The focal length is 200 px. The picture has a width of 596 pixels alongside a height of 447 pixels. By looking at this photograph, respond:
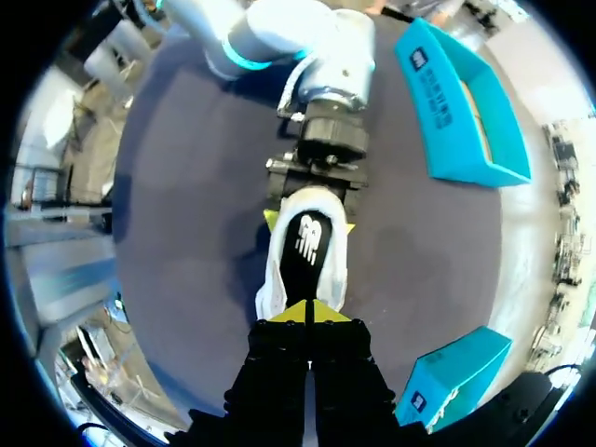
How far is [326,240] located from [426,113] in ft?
1.071

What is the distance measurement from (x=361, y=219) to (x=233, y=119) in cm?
27.2

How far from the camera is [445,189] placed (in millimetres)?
332

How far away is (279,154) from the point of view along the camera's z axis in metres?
0.287

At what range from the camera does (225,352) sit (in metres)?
0.282

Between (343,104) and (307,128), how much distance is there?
6.7 cm

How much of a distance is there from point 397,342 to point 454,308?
0.175 metres

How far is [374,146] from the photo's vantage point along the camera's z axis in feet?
1.012

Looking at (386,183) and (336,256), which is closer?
(336,256)

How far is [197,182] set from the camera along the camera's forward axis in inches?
10.62

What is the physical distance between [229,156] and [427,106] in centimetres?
38.1

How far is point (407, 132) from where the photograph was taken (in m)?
0.317

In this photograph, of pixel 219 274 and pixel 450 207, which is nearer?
pixel 219 274

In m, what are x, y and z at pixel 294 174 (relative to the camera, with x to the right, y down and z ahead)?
(-0.021, -0.071, 0.248)

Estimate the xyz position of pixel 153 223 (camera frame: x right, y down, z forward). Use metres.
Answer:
(-0.273, -0.010, 0.259)

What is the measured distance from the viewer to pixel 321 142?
176mm

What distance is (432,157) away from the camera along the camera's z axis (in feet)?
1.010

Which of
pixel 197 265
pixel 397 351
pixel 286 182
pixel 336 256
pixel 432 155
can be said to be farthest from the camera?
pixel 397 351

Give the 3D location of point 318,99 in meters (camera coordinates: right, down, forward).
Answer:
(0.009, -0.155, 0.197)

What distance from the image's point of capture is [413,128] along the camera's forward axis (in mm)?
319

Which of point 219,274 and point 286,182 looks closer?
point 286,182

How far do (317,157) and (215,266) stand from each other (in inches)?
8.63

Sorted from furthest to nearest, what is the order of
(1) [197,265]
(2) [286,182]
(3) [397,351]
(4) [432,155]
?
1. (3) [397,351]
2. (4) [432,155]
3. (1) [197,265]
4. (2) [286,182]
